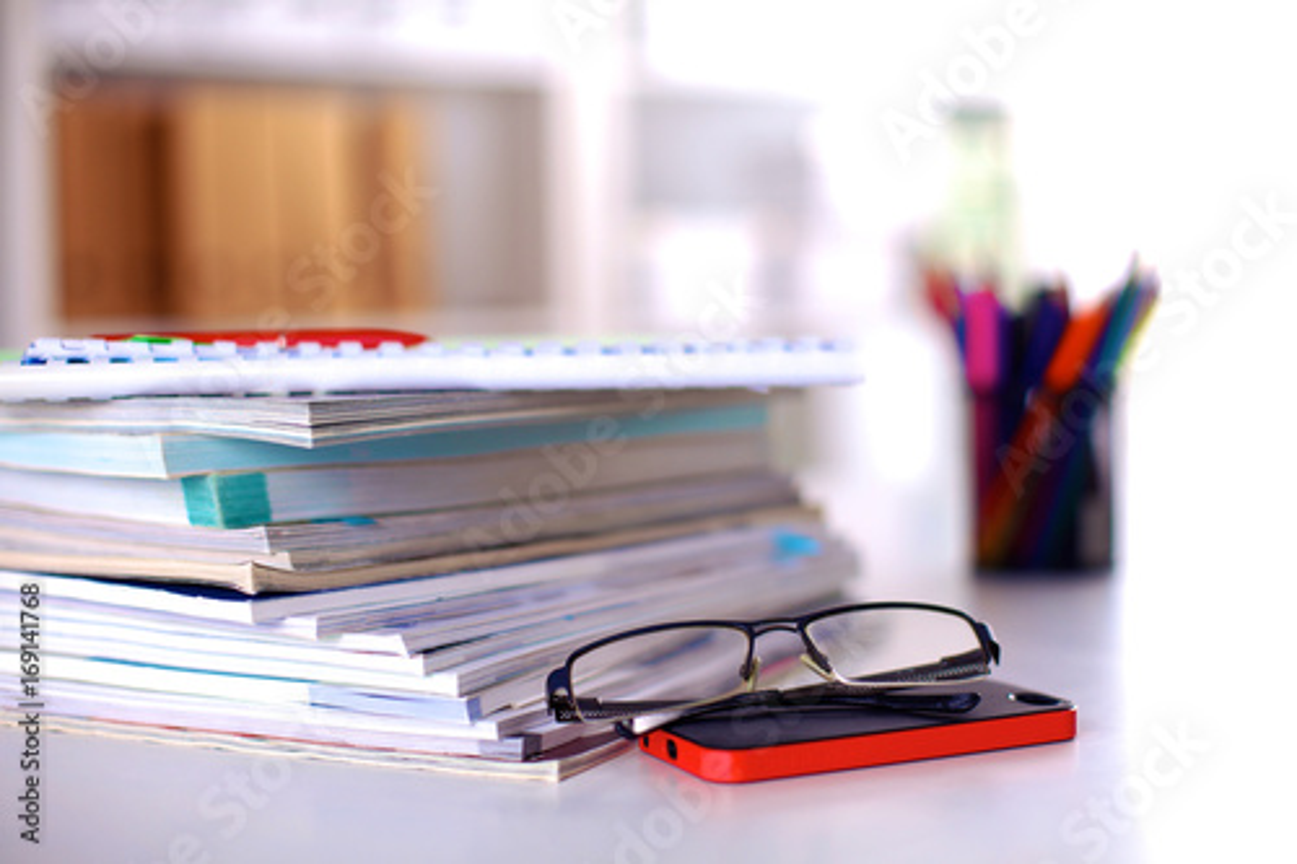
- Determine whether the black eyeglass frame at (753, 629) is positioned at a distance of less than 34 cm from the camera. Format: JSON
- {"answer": false}
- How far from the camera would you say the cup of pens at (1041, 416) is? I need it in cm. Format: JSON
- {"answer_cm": 106.1}
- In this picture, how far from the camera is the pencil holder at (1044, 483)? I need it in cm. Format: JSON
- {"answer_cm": 107.2}
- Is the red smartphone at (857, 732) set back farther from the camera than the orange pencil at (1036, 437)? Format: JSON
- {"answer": false}
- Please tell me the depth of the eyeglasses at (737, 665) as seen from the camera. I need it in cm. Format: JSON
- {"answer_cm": 77.9}
